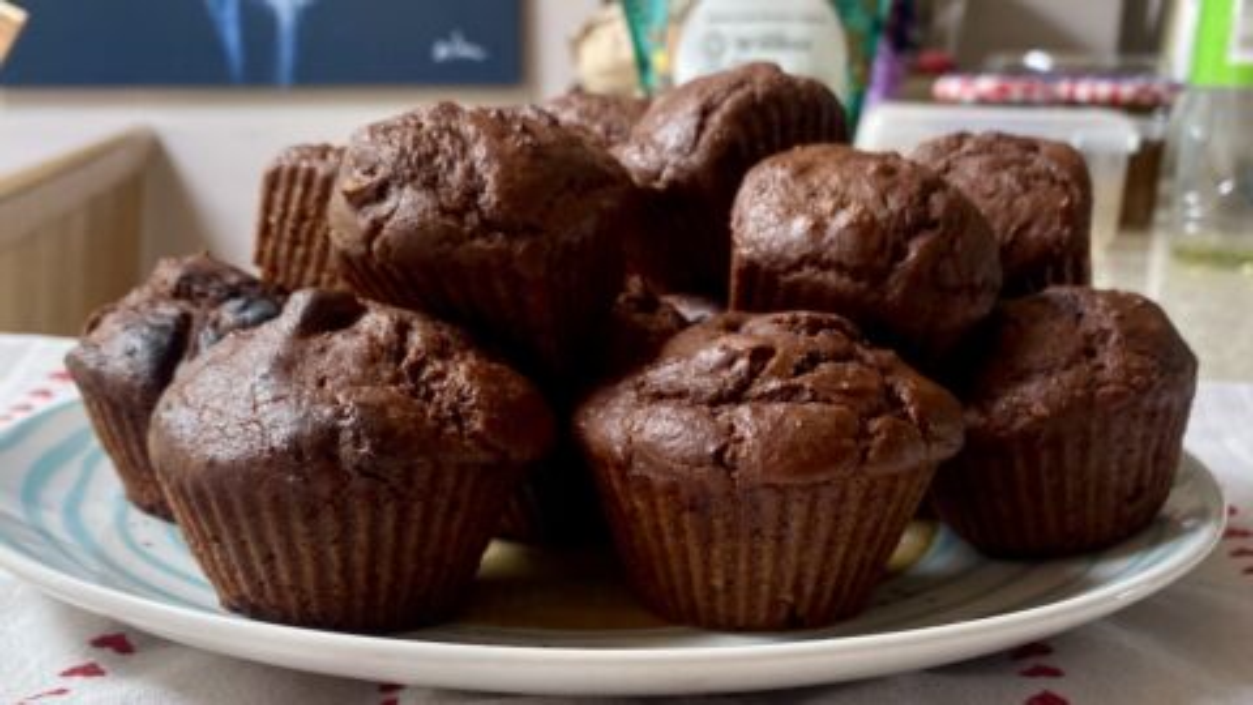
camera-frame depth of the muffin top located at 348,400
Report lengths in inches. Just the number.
15.4
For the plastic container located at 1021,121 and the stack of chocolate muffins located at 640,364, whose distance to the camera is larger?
plastic container
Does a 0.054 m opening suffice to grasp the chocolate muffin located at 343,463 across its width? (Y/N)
N
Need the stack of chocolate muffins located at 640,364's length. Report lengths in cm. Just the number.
22.1
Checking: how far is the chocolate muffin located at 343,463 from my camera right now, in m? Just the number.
0.389
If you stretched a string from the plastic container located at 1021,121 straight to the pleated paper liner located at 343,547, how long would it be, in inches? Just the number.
18.6
